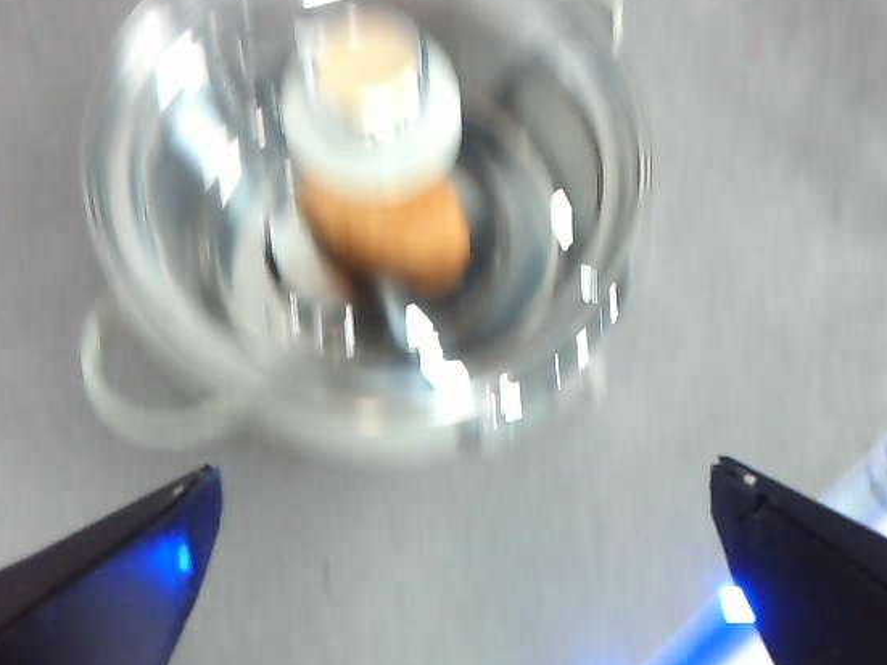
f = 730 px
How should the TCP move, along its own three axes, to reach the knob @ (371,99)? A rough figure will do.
Left 4 cm / up 6 cm / forward 17 cm

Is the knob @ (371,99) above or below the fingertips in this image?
Above

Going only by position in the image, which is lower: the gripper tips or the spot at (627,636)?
The spot at (627,636)

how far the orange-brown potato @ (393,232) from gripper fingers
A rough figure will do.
Approximately 25 cm

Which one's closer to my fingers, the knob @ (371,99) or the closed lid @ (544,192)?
The knob

